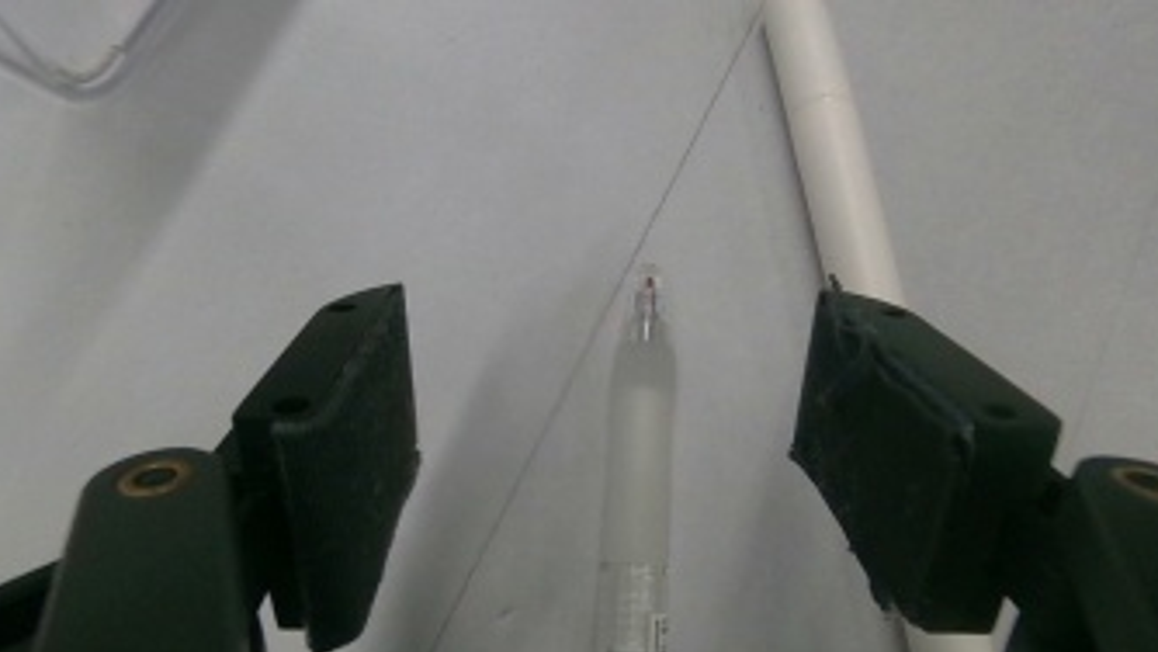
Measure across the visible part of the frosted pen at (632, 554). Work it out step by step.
Actual span ~ 1.2 cm
Edges: (600, 553), (666, 556)
Span in the image = sqrt((666 - 600)**2 + (556 - 553)**2) = 66 px
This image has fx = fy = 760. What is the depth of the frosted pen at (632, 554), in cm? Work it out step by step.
Distance from the camera = focal length * actual span / span in the image = 760 * 1.2 / 66 = 13.8 cm
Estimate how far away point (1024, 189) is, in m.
0.155
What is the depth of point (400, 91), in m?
0.150
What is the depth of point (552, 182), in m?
0.148
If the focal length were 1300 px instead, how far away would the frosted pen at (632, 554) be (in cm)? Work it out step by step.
Distance from the camera = focal length * actual span / span in the image = 1300 * 1.2 / 66 = 23.6 cm
